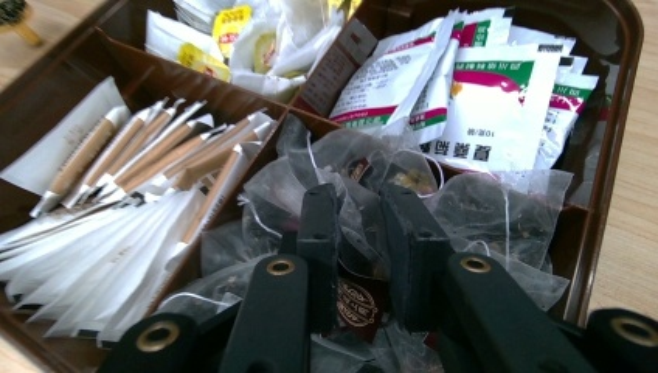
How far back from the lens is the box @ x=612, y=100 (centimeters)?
About 14.9 cm
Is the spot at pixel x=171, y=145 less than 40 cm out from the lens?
Yes
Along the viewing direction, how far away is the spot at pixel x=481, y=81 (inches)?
About 6.4 in
